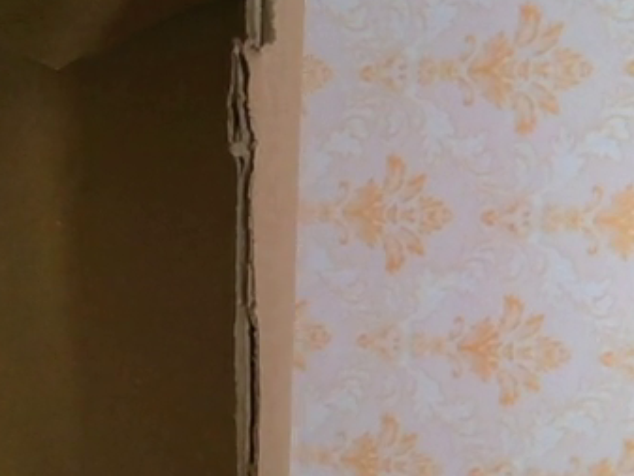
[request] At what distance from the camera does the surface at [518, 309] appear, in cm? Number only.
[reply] 38.6
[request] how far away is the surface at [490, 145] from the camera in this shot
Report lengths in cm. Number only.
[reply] 37.6
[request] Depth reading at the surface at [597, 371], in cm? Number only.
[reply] 38.3
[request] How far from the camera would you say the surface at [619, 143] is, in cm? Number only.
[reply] 36.4
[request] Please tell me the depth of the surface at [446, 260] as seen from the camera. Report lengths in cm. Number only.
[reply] 38.9
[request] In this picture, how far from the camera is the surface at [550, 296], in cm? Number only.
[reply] 38.2
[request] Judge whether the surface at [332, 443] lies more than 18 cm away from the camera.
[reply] Yes
